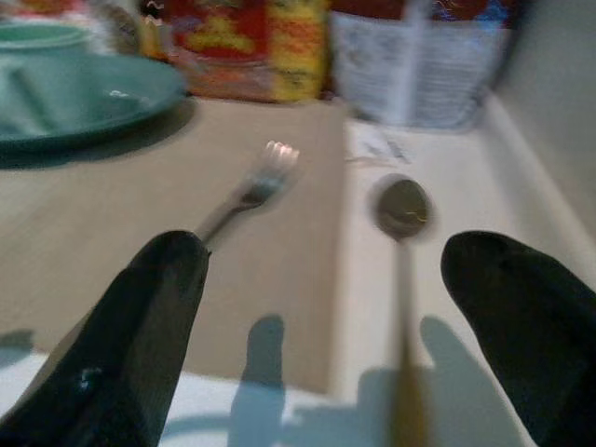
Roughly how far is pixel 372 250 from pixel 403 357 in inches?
2.82

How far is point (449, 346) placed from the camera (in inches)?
6.78

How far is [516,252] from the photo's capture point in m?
0.079

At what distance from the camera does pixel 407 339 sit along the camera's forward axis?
17.5cm

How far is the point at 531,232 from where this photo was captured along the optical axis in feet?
0.718

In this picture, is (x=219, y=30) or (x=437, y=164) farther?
(x=219, y=30)

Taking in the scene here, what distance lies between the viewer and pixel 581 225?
0.192m

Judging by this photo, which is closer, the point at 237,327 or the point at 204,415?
the point at 204,415

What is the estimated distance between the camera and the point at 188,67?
0.420 meters

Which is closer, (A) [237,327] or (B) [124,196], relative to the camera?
(A) [237,327]

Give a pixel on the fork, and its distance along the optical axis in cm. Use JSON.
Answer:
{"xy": [250, 191], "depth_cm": 26.6}

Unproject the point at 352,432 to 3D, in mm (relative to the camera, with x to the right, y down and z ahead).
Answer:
(22, 80, 141)

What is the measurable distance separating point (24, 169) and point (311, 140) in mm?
228

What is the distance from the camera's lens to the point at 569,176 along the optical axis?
0.213 m

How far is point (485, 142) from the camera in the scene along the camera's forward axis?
333mm

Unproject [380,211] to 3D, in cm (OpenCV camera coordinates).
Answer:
(5.7, -0.5, 25.3)

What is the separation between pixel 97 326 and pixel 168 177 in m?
0.233

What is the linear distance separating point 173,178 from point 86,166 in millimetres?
72
